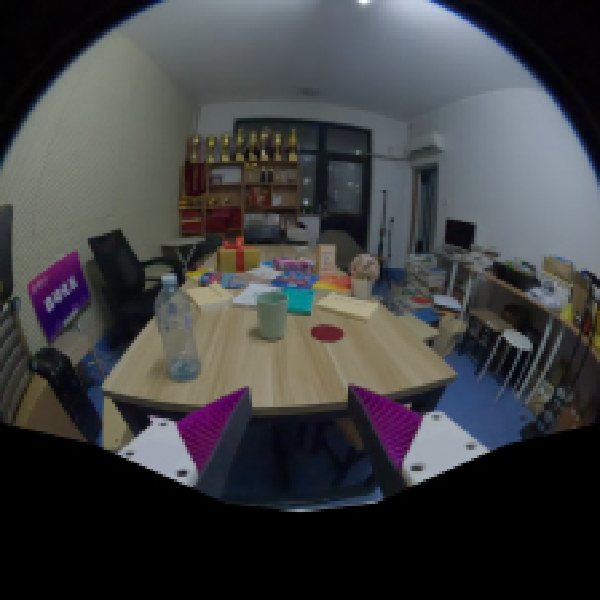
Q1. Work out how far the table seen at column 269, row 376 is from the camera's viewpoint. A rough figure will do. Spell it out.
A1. Forty-seven centimetres

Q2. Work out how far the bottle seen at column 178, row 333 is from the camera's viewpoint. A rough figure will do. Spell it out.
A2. Thirty-eight centimetres

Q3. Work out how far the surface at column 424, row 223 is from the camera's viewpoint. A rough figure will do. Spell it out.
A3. Three hundred sixty centimetres

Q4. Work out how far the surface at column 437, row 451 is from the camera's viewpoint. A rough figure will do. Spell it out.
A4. Six centimetres

